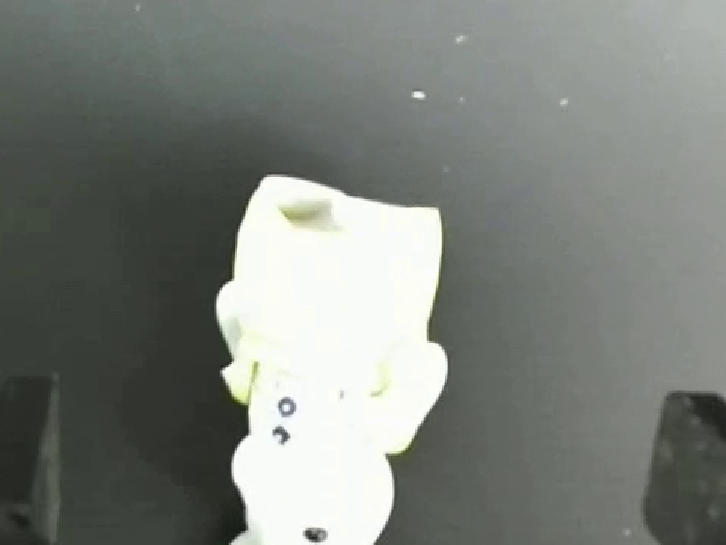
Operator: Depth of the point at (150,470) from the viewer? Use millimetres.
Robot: 244 mm
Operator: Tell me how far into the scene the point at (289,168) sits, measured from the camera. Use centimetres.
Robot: 22.8 cm
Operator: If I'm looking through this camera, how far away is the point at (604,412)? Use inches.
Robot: 10.0 in
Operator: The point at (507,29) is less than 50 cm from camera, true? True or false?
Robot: True
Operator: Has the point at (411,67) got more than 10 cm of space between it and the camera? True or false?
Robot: True
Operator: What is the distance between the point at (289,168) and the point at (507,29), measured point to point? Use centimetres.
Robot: 5.0 cm
